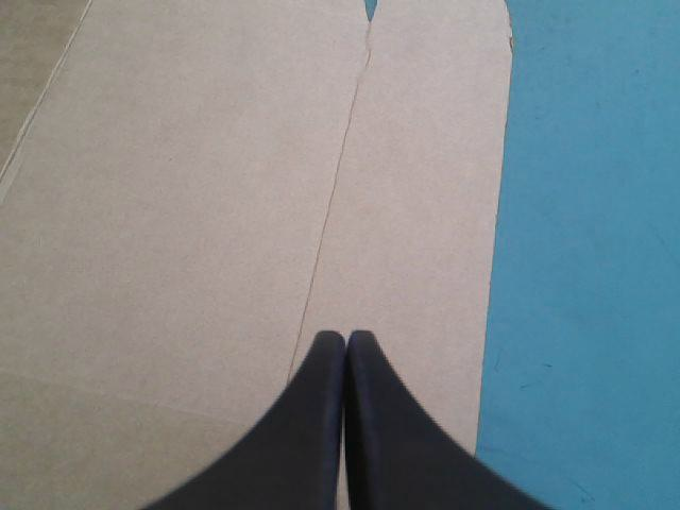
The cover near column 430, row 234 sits 30.7 cm from the camera.
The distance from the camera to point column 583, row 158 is 33.2 cm.
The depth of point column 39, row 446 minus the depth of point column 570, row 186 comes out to -7.4 cm.
